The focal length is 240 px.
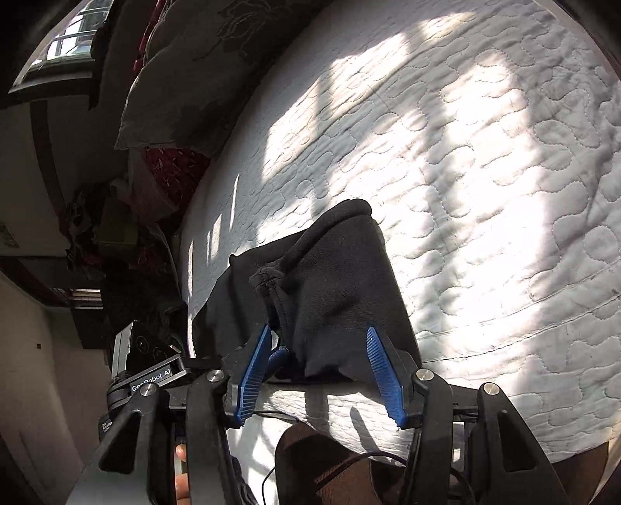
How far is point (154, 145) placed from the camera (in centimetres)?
39.2

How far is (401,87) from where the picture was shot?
0.409 feet

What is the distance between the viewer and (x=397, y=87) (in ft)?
0.42

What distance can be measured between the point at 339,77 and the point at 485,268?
0.655ft

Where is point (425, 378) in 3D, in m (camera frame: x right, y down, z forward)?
(0.041, 0.041, 0.074)

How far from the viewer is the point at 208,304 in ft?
1.02

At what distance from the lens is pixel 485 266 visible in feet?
0.32

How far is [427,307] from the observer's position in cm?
12.4

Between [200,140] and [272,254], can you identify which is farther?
[200,140]

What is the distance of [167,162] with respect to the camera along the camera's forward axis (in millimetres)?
552

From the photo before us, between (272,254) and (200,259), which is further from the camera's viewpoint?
(200,259)

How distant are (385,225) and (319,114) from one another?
5.14 inches

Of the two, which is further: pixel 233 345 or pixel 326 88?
pixel 233 345

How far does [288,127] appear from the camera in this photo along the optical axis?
0.22m

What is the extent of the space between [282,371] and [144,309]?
70.8cm

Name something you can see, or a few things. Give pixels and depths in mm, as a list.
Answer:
- folded pants (333,295): 146 mm
- quilt (484,175): 94 mm

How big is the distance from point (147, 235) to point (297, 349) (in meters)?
1.02

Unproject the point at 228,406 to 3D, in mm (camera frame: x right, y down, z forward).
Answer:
(-30, 48, 67)
